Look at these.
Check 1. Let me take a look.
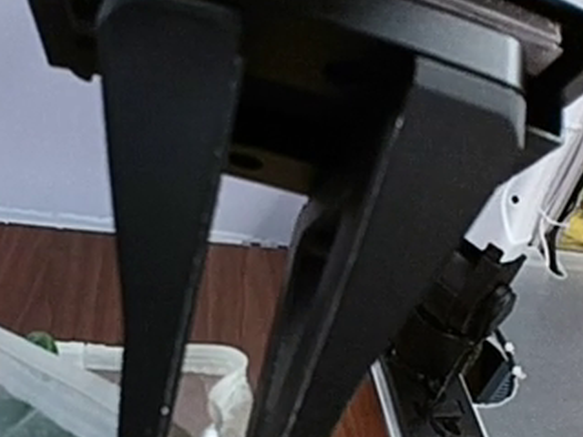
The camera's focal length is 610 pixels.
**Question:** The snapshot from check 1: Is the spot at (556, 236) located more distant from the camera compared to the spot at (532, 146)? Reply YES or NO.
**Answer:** YES

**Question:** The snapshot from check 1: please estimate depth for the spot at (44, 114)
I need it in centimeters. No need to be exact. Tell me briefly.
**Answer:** Approximately 55 cm.

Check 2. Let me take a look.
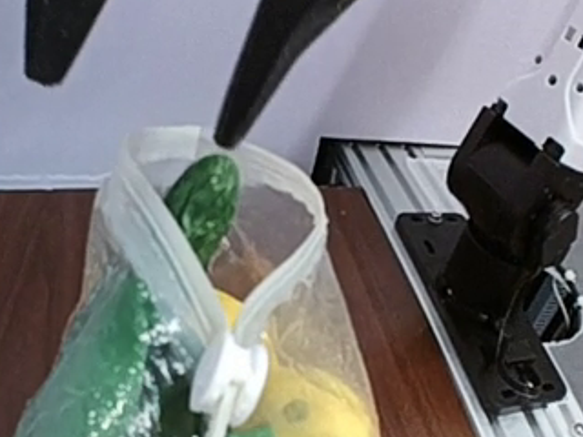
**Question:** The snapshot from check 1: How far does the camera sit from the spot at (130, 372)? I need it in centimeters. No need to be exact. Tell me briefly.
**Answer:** Maybe 8 cm.

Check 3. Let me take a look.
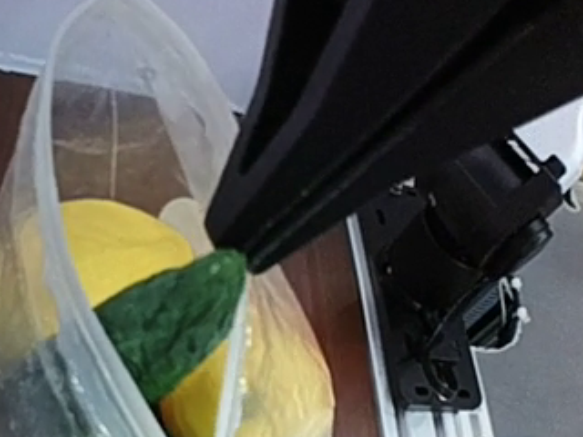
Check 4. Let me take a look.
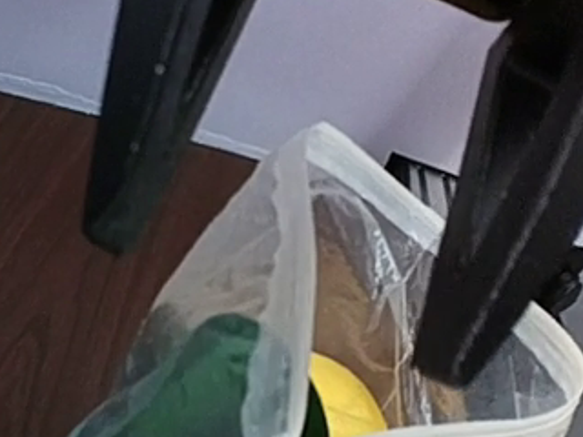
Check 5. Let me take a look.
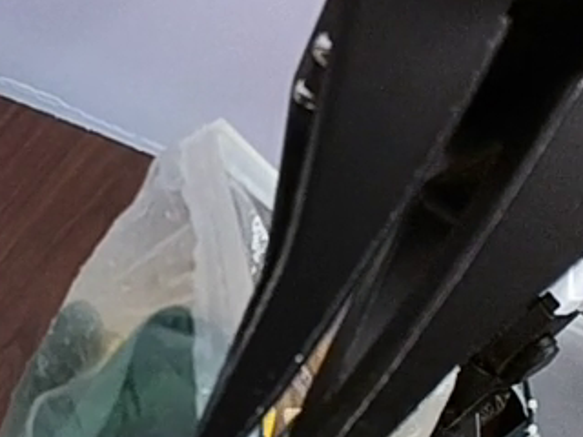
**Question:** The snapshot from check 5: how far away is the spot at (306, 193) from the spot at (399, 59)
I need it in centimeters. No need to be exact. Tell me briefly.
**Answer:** Best guess: 2 cm.

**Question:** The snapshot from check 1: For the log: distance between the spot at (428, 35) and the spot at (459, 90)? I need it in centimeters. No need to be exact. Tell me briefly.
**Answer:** 1 cm or so.

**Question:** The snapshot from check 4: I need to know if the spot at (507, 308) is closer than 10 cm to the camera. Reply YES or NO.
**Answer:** YES

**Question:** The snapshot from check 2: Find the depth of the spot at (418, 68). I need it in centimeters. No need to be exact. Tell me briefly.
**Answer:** 58 cm from the camera.

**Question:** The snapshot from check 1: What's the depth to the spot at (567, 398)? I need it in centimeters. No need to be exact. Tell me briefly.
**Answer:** The depth is 54 cm.

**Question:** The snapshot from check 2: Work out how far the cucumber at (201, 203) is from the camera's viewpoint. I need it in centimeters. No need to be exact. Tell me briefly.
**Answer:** Estimated at 14 cm.

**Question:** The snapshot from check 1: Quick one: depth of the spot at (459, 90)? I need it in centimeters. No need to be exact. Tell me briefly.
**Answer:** It's about 8 cm away.

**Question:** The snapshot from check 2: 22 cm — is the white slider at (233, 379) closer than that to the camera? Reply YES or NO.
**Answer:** YES

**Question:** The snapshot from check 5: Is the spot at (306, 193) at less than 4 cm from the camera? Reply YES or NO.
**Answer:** NO

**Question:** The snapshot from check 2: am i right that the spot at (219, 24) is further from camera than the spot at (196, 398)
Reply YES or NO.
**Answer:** YES

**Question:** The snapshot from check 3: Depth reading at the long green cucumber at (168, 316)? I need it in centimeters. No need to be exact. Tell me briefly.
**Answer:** Estimated at 10 cm.

